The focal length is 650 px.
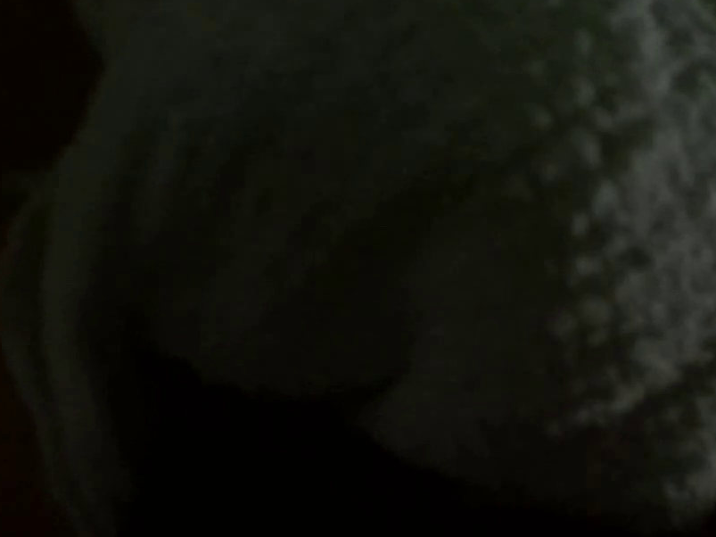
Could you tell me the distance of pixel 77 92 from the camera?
205 mm

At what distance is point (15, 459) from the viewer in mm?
276

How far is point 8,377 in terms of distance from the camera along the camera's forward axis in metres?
0.254

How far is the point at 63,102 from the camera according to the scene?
8.09 inches

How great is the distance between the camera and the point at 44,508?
0.293 m

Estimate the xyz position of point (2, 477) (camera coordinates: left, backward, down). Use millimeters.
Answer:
(149, -280, 88)

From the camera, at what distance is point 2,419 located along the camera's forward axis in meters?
0.264

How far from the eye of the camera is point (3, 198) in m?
0.218

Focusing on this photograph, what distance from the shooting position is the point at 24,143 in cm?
21.0

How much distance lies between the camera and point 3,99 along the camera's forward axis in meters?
0.202
